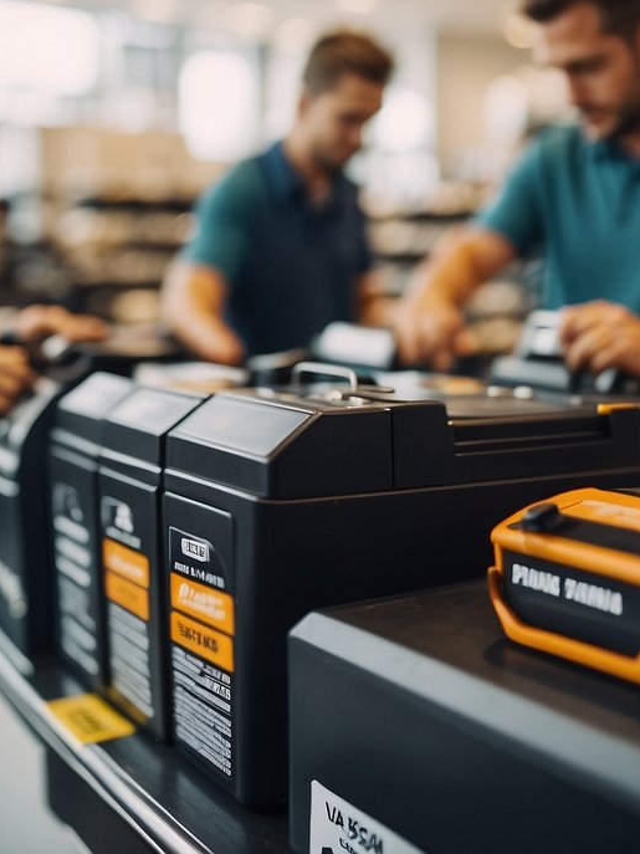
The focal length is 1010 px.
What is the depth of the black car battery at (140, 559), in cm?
93.0
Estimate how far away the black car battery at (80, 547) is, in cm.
107.7
